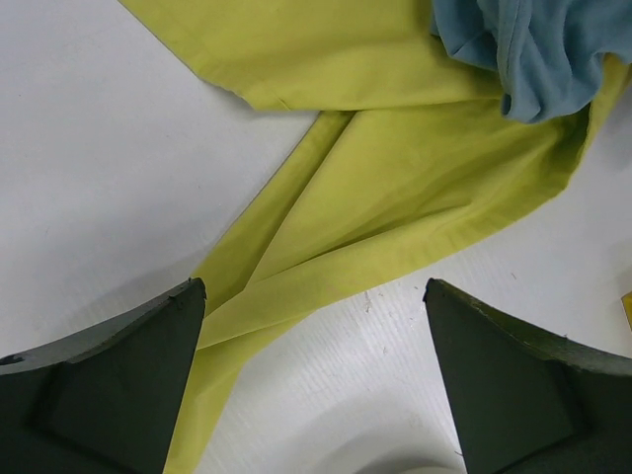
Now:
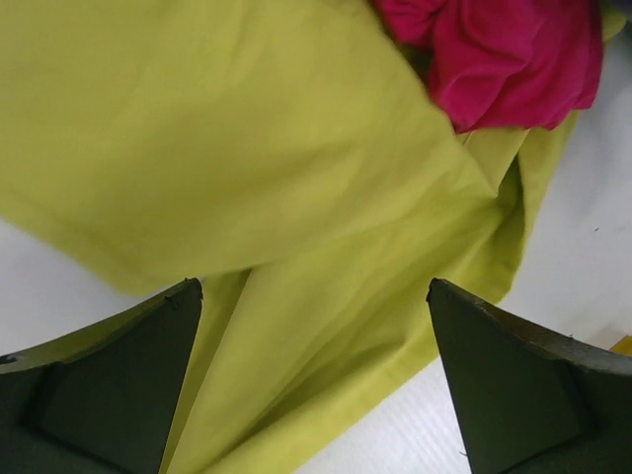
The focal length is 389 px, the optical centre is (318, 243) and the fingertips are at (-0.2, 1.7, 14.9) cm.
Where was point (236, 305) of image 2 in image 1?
[331, 148]
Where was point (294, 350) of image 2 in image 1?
[370, 198]
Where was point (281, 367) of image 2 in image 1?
[357, 210]
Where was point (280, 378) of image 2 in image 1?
[356, 218]
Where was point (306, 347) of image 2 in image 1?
[379, 199]
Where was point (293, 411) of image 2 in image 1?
[367, 239]
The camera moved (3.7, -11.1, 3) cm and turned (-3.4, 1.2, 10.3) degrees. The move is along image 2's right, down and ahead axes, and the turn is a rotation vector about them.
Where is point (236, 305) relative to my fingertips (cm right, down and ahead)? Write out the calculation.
In image 1: (331, 148)
Lens distortion: small
With the camera's turn undone = (331, 148) rotated by (3.4, -1.2, -10.3) degrees = (303, 123)
Disparity in y = 123 − 305 = -182 px
Pixels from centre = 123 − 243 = -120 px
Depth = (focal length × move down − pixels from centre × move ahead) / disparity = (389 × (-11.1) − (-120) × 3) / (-182) = (-4317.9 − (-360)) / (-182) = -3957.9 / (-182) = 21.7 cm
Right of the camera = (x − centre x) × depth / focal length = (236 − 318) × 21.7 / 389 = -4.6 cm
Down from the camera = (y − centre y) × depth / focal length = (305 − 243) × 21.7 / 389 = 3.5 cm
From the fingertips = (right, down, depth) − fingertips = (-4.6, 3.5, 21.7) − (-0.2, 1.7, 14.9) = (-4.4, 1.8, 6.8) cm
Between the fingers? no
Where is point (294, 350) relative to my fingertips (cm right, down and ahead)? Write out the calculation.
In image 1: (370, 198)
Lens distortion: small
With the camera's turn undone = (370, 198) rotated by (3.4, -1.2, -10.3) degrees = (351, 167)
Disparity in y = 167 − 350 = -183 px
Pixels from centre = 167 − 243 = -76 px
Depth = (focal length × move down − pixels from centre × move ahead) / disparity = (389 × (-11.1) − (-76) × 3) / (-183) = (-4317.9 − (-228)) / (-183) = -4089.9 / (-183) = 22.3 cm
Right of the camera = (x − centre x) × depth / focal length = (294 − 318) × 22.3 / 389 = -1.4 cm
Down from the camera = (y − centre y) × depth / focal length = (350 − 243) × 22.3 / 389 = 6.1 cm
From the fingertips = (right, down, depth) − fingertips = (-1.4, 6.1, 22.3) − (-0.2, 1.7, 14.9) = (-1.2, 4.4, 7.4) cm
Between the fingers? no
